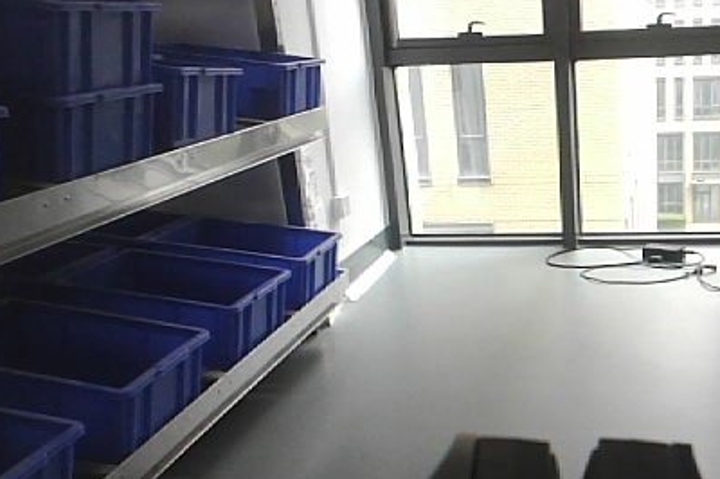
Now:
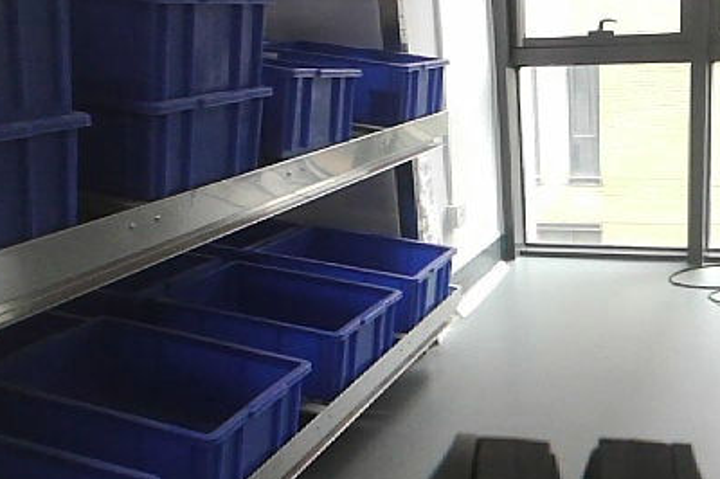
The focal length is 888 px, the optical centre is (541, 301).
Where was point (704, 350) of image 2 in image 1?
[574, 318]
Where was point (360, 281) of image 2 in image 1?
[251, 263]
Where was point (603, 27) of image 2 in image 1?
[472, 29]
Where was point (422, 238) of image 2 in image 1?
[308, 225]
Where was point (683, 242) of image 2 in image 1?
[557, 227]
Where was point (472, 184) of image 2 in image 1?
[355, 177]
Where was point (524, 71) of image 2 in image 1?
[400, 70]
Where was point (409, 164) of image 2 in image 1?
[292, 156]
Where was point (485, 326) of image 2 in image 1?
[374, 309]
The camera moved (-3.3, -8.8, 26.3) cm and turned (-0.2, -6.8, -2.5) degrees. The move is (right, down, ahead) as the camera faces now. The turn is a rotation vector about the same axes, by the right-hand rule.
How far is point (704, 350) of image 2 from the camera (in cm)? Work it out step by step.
In image 1: (574, 318)
Lens distortion: small
Without the rotation = (574, 318) rotated by (0.2, 6.8, 2.5) degrees = (680, 319)
Disparity in y = 319 − 350 = -31 px
Pixels from centre = 319 − 301 = 18 px
Depth = (focal length × move down − pixels from centre × move ahead) / disparity = (888 × (-8.8) − 18 × 26.3) / (-31) = (-7814.4 − 473.4) / (-31) = -8287.8 / (-31) = 267.3 cm
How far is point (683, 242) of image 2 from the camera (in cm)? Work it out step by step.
In image 1: (557, 227)
Lens distortion: small
Without the rotation = (557, 227) rotated by (0.2, 6.8, 2.5) degrees = (666, 226)
Disparity in x = 666 − 683 = -17 px
Pixels from centre = 666 − 541 = 125 px
Depth = (focal length × move right − pixels from centre × move ahead) / disparity = (888 × (-3.3) − 125 × 26.3) / (-17) = (-2930.4 − 3287.5) / (-17) = -6217.9 / (-17) = 365.8 cm
